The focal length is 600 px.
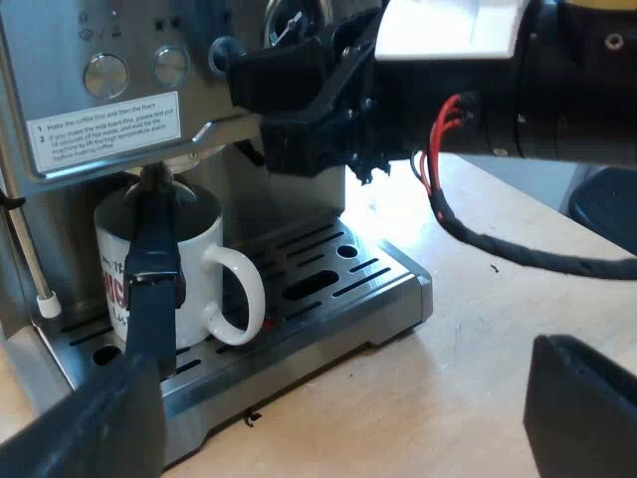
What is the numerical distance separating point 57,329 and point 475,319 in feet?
1.176

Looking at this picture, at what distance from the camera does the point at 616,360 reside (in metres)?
0.546

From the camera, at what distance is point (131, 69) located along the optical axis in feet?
0.869

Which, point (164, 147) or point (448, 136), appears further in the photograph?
point (164, 147)

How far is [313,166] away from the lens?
20.4 centimetres

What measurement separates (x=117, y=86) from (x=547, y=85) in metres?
0.177

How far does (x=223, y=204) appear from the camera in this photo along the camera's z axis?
49.0cm

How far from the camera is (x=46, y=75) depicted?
24.3cm

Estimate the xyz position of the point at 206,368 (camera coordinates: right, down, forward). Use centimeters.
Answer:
(-8.3, 7.9, 41.6)

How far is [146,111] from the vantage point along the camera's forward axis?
0.280 metres

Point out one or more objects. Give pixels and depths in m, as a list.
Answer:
- brushed-steel espresso machine (59, 60): 0.243 m
- pale wooden desk (478, 329): 0.560 m

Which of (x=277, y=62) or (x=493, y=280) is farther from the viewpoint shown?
(x=493, y=280)

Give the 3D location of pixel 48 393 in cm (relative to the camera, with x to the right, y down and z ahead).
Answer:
(-17.9, 9.0, 39.2)

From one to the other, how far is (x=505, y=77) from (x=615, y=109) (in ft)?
0.121

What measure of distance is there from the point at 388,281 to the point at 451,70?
30.8cm

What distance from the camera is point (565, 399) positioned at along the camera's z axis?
104 millimetres

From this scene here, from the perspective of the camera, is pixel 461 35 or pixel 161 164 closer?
pixel 461 35

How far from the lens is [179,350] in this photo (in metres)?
0.426
